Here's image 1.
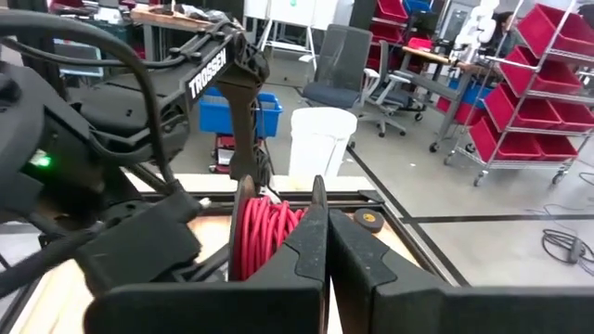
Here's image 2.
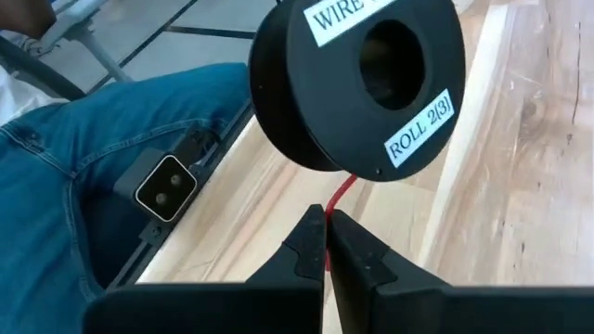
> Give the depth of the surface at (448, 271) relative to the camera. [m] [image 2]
0.18 meters
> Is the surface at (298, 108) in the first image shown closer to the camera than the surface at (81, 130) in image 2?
nope
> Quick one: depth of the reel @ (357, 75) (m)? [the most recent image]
0.07 meters
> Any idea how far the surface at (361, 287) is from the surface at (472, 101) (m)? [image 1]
3.62 meters
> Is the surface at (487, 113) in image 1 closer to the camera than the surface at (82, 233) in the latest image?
nope
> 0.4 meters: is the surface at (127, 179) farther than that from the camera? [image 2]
nope
